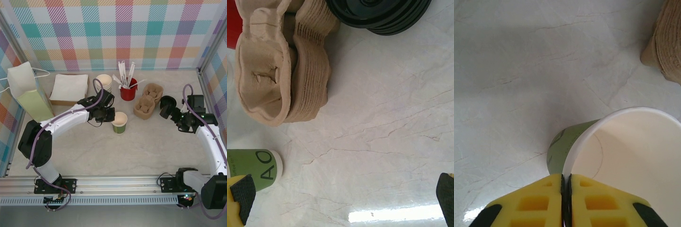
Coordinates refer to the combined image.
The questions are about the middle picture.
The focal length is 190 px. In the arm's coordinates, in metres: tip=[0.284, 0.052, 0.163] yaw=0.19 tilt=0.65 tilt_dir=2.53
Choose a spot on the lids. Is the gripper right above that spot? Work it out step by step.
Lids: at (382, 14)
Spot straight below the gripper: (404, 140)
Gap right in the picture ≈ -0.003 m
Gap up in the picture ≈ 0.122 m
Picture right, in the arm's axes = (cos(yaw), sin(yaw)) = (cos(0.19), sin(0.19)) = (0.982, 0.189)
Picture up, in the arm's axes = (-sin(yaw), cos(yaw)) = (-0.189, 0.982)
Move = gap right × picture right + gap up × picture up = -0.003 × (0.982, 0.189) + 0.122 × (-0.189, 0.982) = (-0.026, 0.119) m
New position = tip + move = (0.284, 0.052) + (-0.026, 0.119) = (0.258, 0.171) m
Distance to move = √((-0.026)² + 0.119²) = 0.122 m
Lined up (within 0.02 m)? 0.122 ≥ 0.02, so no
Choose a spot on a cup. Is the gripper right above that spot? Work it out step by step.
Cup: at (245, 163)
Spot straight below the gripper: (404, 140)
Gap right in the picture ≈ -0.207 m
Gap up in the picture ≈ -0.035 m
Picture right, in the arm's axes = (cos(yaw), sin(yaw)) = (cos(0.19), sin(0.19)) = (0.982, 0.189)
Picture up, in the arm's axes = (-sin(yaw), cos(yaw)) = (-0.189, 0.982)
Move = gap right × picture right + gap up × picture up = -0.207 × (0.982, 0.189) + (-0.035) × (-0.189, 0.982) = (-0.197, -0.073) m
New position = tip + move = (0.284, 0.052) + (-0.197, -0.073) = (0.087, -0.021) m
Distance to move = √((-0.197)² + (-0.073)²) = 0.210 m
Lined up (within 0.02 m)? 0.210 ≥ 0.02, so no
